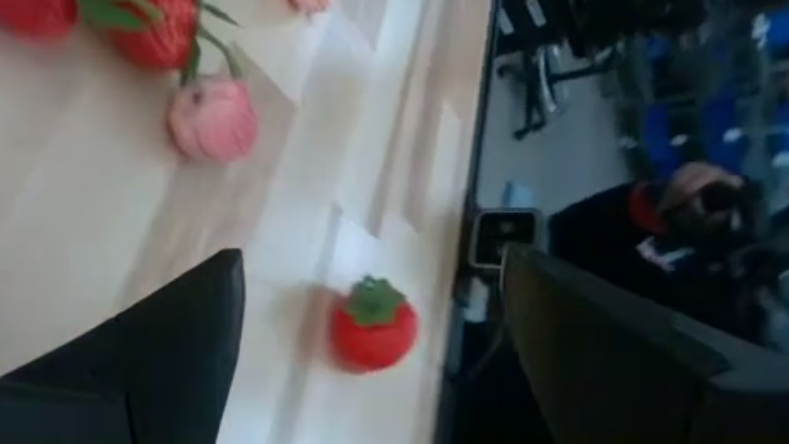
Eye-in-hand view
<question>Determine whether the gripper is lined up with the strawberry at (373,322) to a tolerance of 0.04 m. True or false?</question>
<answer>False</answer>
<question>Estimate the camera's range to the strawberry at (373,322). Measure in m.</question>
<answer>0.247</answer>
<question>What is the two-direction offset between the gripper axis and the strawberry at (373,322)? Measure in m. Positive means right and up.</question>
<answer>[0.013, -0.091]</answer>
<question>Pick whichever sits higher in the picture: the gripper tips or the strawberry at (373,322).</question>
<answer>The gripper tips</answer>
